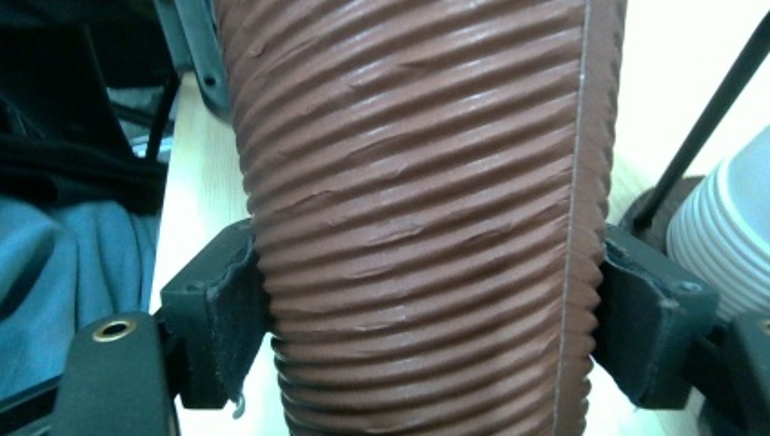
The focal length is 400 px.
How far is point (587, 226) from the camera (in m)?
0.06
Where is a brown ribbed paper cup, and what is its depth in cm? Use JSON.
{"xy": [424, 111], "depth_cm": 5.2}
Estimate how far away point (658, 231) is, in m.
0.19
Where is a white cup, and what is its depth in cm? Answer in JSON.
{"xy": [718, 238], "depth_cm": 14.9}
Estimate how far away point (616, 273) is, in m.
0.07
